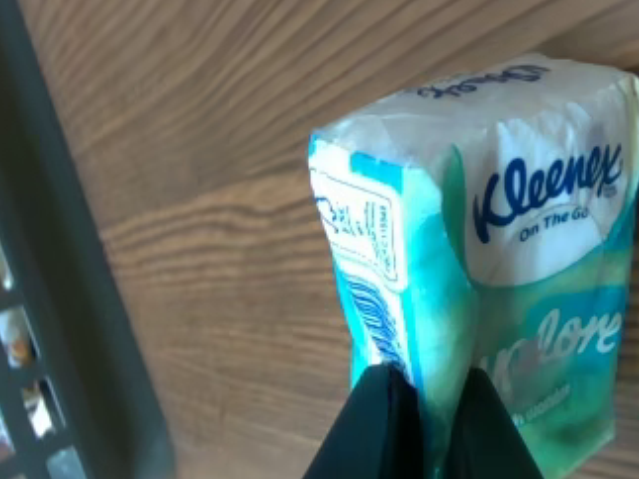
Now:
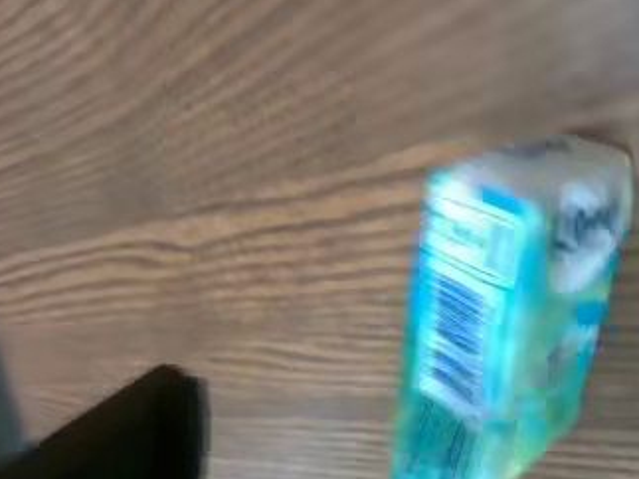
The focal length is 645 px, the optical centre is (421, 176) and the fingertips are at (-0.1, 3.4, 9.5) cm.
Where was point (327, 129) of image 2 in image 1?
[393, 62]
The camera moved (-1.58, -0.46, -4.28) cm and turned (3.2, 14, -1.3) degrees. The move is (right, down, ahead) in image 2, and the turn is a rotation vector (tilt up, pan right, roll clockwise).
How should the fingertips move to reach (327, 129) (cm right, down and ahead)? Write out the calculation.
Same point in image 1: (393, 62)
Lens distortion: small
With the camera's turn undone = (393, 62) rotated by (-3.2, -14, 1.3) degrees = (233, 93)
Parallax in x = 233 - 327 = -94 px
Pixels from centre = 233 - 421 = -188 px
Depth = (focal length * move right - pixels from centre * move ahead) / parallax = (645 * (-1.58) - (-188) * (-4.28)) / (-94) = (-1019.1 - 804.64) / (-94) = -1823.74 / (-94) = 19.4 cm
Right of the camera = (x - centre x) * depth / focal length = (327 - 421) * 19.4 / 645 = -2.8 cm
Down from the camera = (y - centre y) * depth / focal length = (129 - 176) * 19.4 / 645 = -1.4 cm
From the fingertips = (right, down, depth) - fingertips = (-2.8, -1.4, 19.4) - (-0.1, 3.4, 9.5) = (-2.7, -4.8, 9.9) cm
Between the fingers? no
